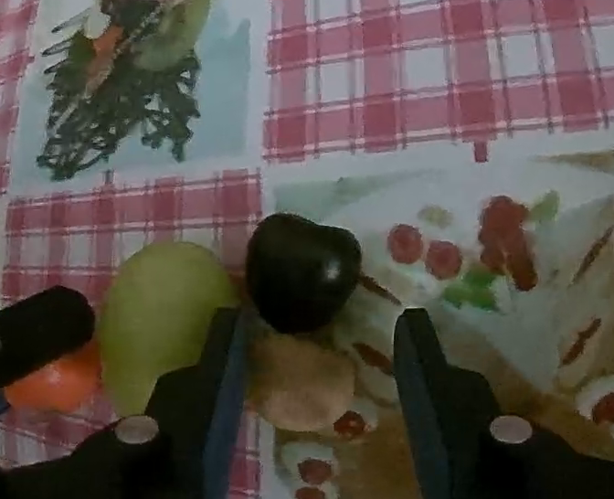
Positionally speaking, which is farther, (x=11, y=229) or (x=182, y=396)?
(x=11, y=229)

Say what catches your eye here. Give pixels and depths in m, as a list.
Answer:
- dark plum [305, 274]: 0.129 m
- small brown fruit [305, 386]: 0.128 m
- green fruit [162, 321]: 0.131 m

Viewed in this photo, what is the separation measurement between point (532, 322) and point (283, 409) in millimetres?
62

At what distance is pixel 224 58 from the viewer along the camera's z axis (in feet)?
0.56

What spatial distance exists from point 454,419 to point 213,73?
0.441 feet

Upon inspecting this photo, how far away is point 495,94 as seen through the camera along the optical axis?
13.5 cm

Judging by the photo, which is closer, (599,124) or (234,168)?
(599,124)

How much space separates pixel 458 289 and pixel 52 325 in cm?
10.9

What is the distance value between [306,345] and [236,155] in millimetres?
63

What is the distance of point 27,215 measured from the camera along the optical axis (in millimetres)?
205

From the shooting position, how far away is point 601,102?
12.3 centimetres

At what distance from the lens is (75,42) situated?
0.674 ft

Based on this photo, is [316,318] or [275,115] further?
[275,115]

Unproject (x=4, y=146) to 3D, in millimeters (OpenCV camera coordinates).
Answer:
(-133, -42, 217)

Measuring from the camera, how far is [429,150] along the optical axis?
0.463 ft

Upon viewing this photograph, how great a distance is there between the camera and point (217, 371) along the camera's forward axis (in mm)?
101

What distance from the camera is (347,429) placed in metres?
0.14

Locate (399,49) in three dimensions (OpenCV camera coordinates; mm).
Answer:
(26, -55, 147)
